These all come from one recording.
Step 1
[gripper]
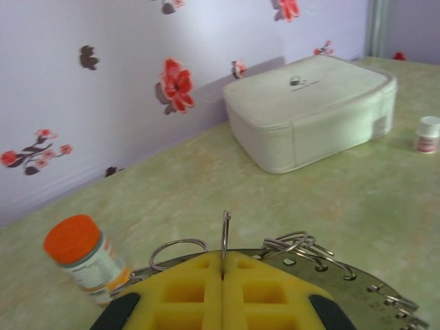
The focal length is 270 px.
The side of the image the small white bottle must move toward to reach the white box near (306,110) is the left.
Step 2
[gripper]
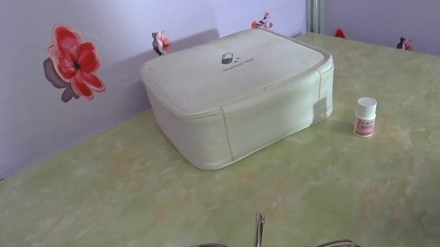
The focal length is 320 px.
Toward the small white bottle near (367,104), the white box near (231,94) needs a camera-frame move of 18.1 cm right, 0.9 cm down and 2.0 cm forward.
